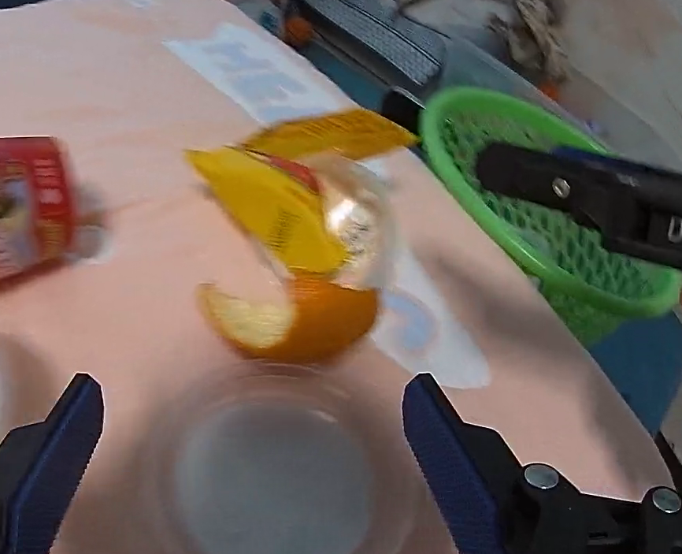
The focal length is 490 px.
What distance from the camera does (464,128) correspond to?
0.447 metres

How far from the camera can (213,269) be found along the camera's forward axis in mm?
225

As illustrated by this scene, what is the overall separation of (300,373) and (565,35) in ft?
3.434

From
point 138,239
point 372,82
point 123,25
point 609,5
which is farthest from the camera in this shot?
point 372,82

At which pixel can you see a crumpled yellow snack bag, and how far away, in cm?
(298, 192), 20.2 cm

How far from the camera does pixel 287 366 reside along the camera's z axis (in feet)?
0.662

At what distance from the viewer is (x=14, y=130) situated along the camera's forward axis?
25.1cm

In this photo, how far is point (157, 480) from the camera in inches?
6.01

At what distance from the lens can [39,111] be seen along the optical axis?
0.270 metres

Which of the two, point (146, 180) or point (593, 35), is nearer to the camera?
point (146, 180)

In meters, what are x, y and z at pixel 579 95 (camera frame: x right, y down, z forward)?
(0.540, -0.379, 0.921)

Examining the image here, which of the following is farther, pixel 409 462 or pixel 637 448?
pixel 637 448

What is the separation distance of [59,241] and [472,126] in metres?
0.391

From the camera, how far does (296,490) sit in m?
0.167

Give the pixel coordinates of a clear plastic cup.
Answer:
(279, 488)

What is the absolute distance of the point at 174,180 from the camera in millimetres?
259

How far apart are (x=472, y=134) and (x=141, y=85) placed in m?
0.314

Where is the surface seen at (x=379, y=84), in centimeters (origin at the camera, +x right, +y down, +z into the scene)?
(10.5, -45.8, 110.6)

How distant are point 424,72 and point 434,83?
4.2 cm
